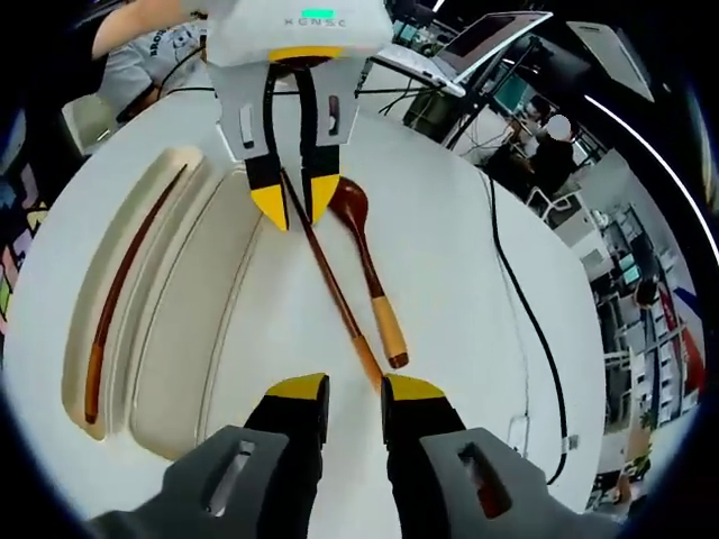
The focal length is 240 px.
The point at [454, 383] is less than 370 millimetres from camera, true? Write 1 for yes and 0 for no.
1

Guess how far the point at [529, 243] is from the lens.
Maybe 357 millimetres.

what's the real distance the point at [376, 257] to the point at [529, 243]
roughly 348 millimetres

What's the distance to the point at [165, 157] from the camera position?
Somewhere near 167 millimetres.

What's the range from the camera to the point at [376, 257]?
It's about 203 millimetres away.

Could you estimate how far the point at [197, 127] is from the camera?
201 millimetres or so.

What's the distance to the point at [256, 314] from the camera position?
The camera is 145 millimetres from the point at [256, 314].

